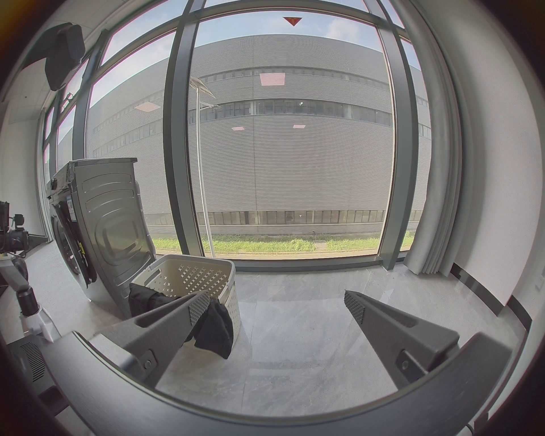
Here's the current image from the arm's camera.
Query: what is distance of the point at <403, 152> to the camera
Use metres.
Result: Around 0.724 metres.
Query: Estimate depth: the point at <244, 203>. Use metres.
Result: Close to 0.943 metres.
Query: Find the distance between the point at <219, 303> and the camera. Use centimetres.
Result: It's about 35.1 centimetres away.
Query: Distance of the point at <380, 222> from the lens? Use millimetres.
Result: I'd say 976 millimetres.
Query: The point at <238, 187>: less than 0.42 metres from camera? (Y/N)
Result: N
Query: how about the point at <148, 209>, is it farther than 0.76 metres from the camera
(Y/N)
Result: Y
